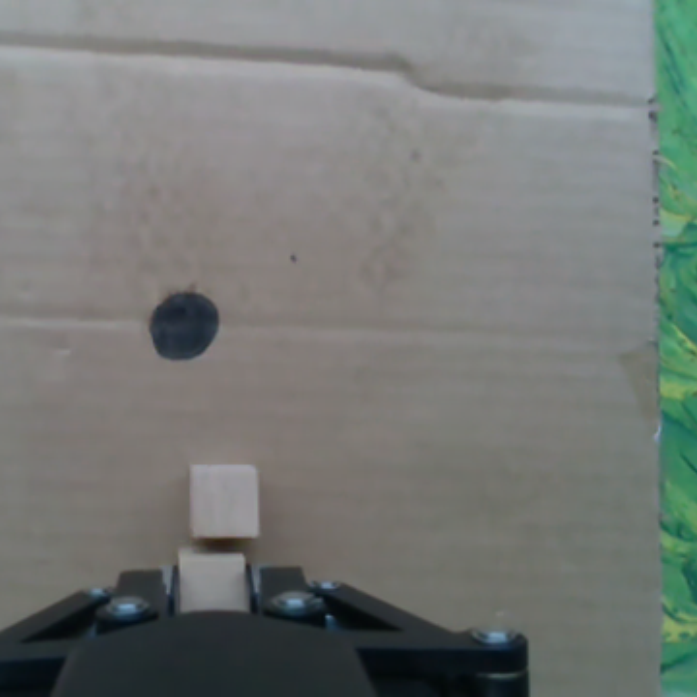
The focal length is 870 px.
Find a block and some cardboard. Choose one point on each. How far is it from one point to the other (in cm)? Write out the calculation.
Block: pixel (223, 483), depth ≈ 25.9 cm
Cardboard: pixel (361, 165), depth ≈ 28.3 cm
Offset in the image plane ≈ 10.8 cm
Depth offset = 28.3 − 25.9 = 2.4 cm
Distance = √(offset in the image plane² + depth offset²) = √(10.8² + 2.4²) = 11.1 cm
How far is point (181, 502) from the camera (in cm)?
27.2
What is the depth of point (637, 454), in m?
0.283
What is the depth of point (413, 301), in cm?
28.1
